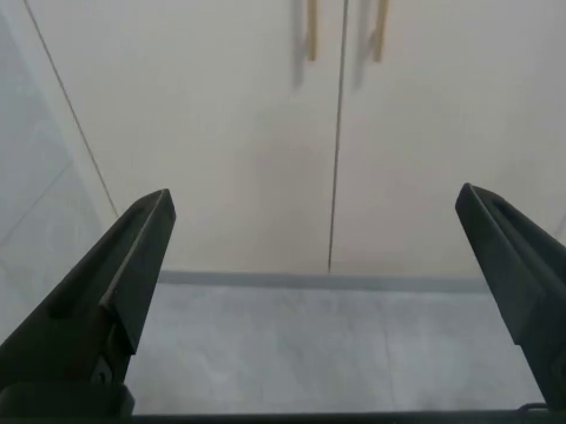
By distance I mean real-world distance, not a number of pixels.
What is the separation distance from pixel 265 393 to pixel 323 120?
0.470 metres

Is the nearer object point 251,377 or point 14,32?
point 14,32

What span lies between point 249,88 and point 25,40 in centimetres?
28.2

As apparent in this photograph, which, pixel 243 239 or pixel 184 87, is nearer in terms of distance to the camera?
pixel 184 87

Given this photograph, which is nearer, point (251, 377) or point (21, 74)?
point (21, 74)

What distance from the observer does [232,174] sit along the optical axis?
0.581 m

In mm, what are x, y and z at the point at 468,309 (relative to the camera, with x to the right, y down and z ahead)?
(374, 197, 759)

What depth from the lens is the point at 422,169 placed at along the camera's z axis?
54.5 centimetres

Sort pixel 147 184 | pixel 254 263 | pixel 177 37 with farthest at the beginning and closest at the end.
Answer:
1. pixel 254 263
2. pixel 147 184
3. pixel 177 37

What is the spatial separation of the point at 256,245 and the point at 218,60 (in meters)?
0.325

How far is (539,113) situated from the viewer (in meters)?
0.474

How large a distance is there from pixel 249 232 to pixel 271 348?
234 mm

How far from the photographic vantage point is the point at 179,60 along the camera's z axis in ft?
1.544

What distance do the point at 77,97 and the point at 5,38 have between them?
0.097 m

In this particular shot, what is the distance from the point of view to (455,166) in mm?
537

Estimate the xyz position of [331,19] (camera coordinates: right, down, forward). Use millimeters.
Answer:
(54, -214, 424)

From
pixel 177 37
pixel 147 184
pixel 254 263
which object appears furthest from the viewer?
pixel 254 263

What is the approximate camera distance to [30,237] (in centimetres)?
51.4

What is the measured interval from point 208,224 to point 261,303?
22.7 cm

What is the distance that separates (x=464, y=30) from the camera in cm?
41.9

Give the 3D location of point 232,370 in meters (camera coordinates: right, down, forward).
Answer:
(-0.092, 0.289, 0.690)

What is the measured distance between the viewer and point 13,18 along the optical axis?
457 millimetres

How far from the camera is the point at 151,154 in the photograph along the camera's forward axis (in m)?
0.569
